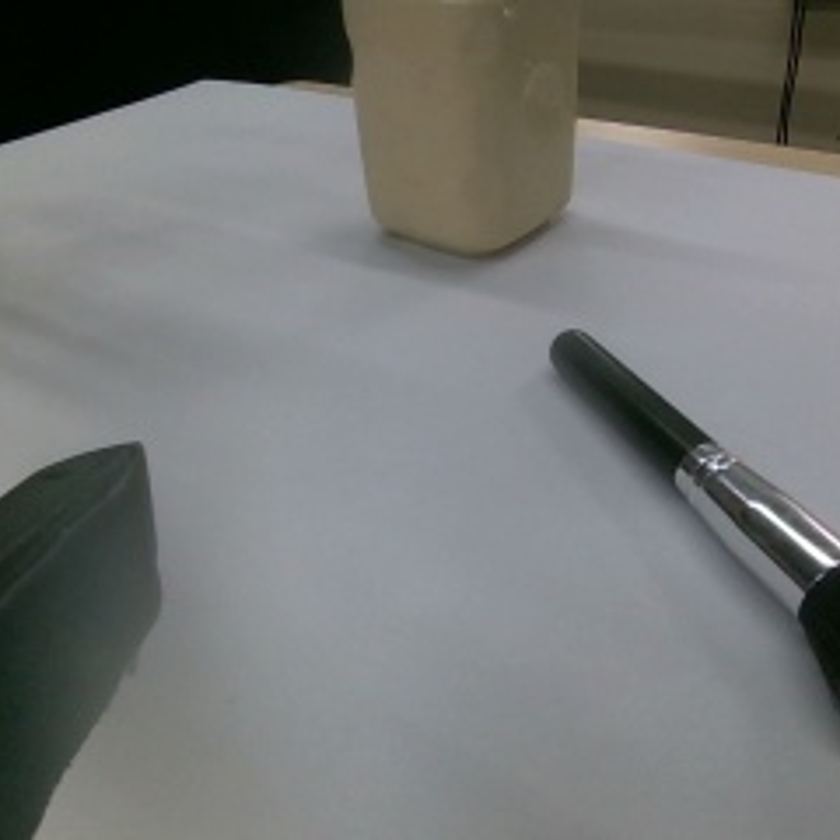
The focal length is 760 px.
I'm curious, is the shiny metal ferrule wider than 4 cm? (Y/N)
N

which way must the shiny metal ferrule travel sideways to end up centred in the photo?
left

